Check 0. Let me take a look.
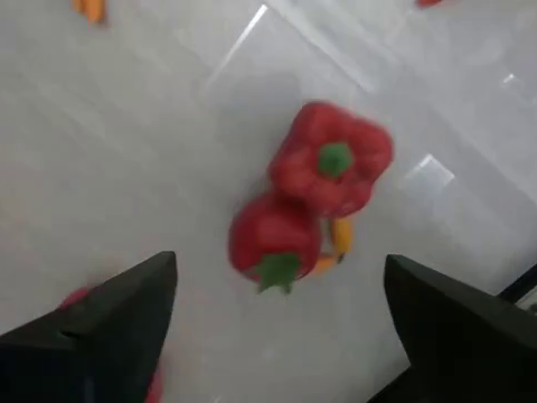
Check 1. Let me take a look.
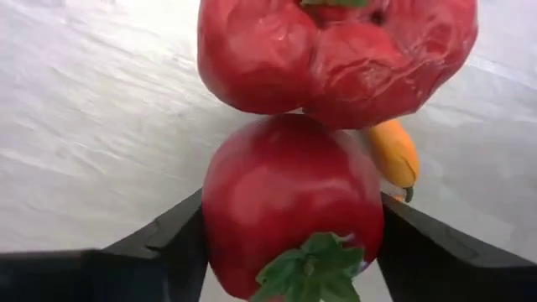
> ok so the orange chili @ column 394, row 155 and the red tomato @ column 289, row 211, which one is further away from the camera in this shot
orange chili
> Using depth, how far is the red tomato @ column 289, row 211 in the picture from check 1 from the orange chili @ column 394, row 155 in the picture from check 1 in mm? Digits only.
68
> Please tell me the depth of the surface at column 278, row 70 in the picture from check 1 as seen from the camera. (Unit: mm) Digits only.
57
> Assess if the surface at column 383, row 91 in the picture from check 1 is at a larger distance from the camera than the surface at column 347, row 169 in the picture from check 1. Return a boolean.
false
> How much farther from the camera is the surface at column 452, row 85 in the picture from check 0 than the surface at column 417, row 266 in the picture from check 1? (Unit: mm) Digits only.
189
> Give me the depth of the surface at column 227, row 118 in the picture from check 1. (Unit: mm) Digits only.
130
